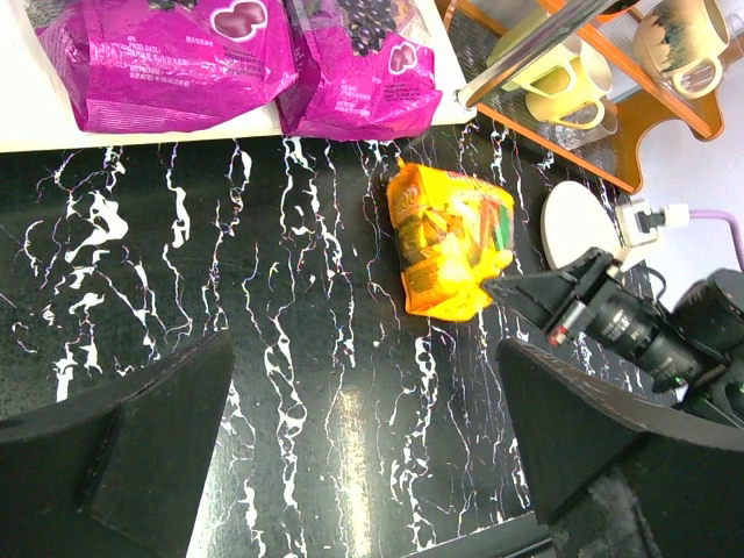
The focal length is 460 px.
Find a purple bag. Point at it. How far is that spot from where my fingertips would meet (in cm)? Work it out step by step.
Where the fingertips would meet: pixel (367, 342), depth: about 14.9 cm
Purple bag: pixel (141, 64), depth: about 24.4 cm
Forward = object depth - fingertip depth = 24.4 - 14.9 = 9.5 cm
Right of the fingertips: about -12.4 cm
Down from the fingertips: about -13.8 cm
Straight-line distance = sqrt(forward^2 + right^2 + down^2) = sqrt(9.5^2 + (-12.4)^2 + (-13.8)^2) = 20.8 cm
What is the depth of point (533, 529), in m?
0.512
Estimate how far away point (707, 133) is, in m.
0.720
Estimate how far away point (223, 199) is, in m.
0.394
